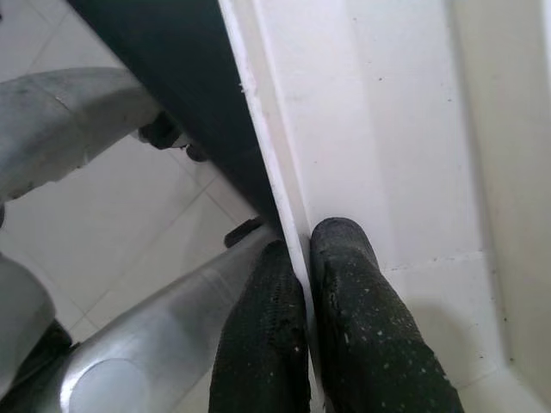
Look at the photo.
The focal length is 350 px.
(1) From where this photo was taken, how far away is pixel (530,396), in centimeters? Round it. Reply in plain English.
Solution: Pixel (530,396) appears at a camera distance of 12 centimeters.
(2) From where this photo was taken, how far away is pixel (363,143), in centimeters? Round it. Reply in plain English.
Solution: Pixel (363,143) appears at a camera distance of 12 centimeters.
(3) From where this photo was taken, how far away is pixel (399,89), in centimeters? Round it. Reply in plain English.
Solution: Pixel (399,89) appears at a camera distance of 12 centimeters.
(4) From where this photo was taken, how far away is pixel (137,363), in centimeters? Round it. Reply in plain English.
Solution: Pixel (137,363) appears at a camera distance of 29 centimeters.
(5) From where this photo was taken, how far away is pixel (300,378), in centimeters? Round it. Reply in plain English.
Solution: Pixel (300,378) appears at a camera distance of 6 centimeters.
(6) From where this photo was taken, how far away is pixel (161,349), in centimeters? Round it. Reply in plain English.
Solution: Pixel (161,349) appears at a camera distance of 31 centimeters.
